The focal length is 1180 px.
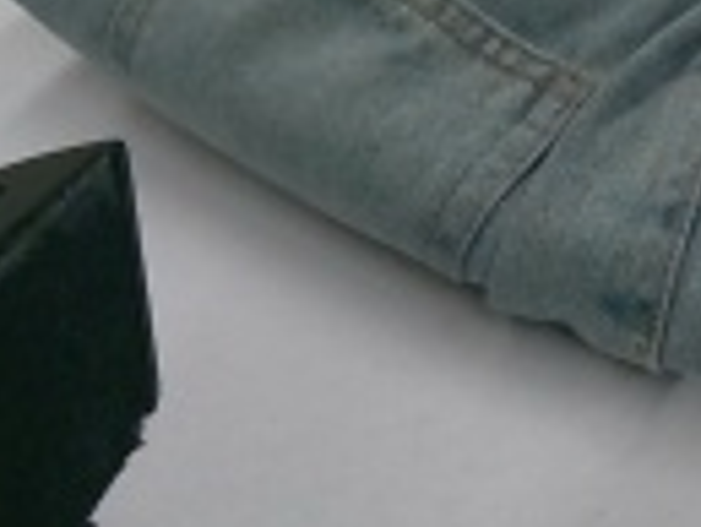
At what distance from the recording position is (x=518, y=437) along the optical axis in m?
0.24

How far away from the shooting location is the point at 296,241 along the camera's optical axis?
28.0 cm

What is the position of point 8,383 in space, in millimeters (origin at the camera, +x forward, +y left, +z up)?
(79, 20, -7)

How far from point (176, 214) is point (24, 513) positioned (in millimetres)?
213

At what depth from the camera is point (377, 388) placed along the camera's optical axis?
0.25 metres

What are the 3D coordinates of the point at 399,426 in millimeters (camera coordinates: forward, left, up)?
(243, -11, -32)

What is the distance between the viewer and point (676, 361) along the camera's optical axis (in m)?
0.22

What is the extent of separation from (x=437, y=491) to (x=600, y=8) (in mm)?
110

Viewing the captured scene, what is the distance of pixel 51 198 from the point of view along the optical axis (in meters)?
0.08

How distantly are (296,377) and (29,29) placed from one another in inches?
5.86

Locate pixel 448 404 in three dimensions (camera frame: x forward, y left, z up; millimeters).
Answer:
(244, -21, -29)

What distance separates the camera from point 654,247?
0.713ft

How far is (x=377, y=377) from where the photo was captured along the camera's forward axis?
0.827ft

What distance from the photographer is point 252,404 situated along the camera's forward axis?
0.25 metres

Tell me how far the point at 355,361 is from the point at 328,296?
19 millimetres

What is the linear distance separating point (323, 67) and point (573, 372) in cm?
8.3

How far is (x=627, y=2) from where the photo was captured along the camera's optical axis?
25.4 centimetres
